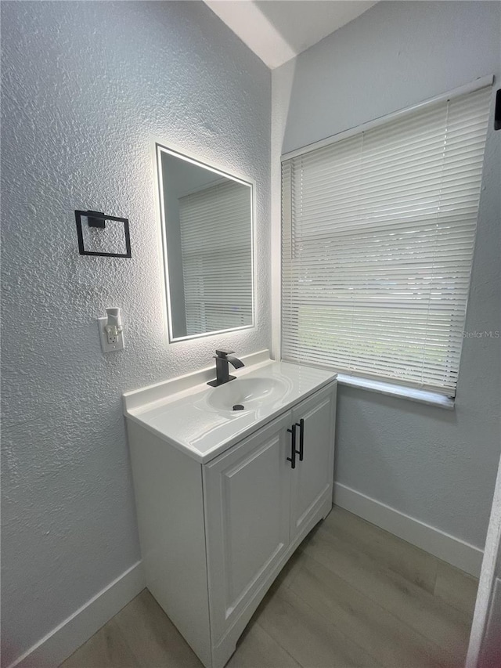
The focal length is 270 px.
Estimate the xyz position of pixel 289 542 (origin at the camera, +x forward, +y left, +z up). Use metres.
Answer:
(1.24, -0.18, -0.95)

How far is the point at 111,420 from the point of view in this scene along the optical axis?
1.04 meters

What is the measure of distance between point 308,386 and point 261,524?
23.2 inches

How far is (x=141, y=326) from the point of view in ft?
3.61

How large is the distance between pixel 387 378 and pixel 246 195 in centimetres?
124

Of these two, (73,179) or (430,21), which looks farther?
(430,21)

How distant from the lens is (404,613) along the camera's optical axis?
110 centimetres

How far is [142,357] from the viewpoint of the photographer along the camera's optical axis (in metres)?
1.12

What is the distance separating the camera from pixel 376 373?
1419 mm

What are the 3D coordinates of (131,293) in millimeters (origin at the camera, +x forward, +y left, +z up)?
(1059, 464, 159)

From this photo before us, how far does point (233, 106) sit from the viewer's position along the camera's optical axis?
1.36 meters

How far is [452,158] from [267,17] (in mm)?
1075

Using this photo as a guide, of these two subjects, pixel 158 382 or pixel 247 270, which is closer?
pixel 158 382

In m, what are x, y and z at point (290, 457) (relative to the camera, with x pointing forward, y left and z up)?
(1.15, -0.17, -0.52)

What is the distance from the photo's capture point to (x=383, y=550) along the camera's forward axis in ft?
4.48

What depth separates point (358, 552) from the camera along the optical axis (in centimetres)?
136

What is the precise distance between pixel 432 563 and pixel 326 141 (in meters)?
2.15

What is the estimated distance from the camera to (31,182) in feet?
2.61

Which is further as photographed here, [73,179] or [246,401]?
[246,401]

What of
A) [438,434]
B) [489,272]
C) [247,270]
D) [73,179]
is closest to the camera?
[73,179]

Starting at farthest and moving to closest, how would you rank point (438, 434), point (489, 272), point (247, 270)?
point (247, 270) → point (438, 434) → point (489, 272)

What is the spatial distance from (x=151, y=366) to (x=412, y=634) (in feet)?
4.77

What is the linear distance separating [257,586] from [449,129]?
1.98 m
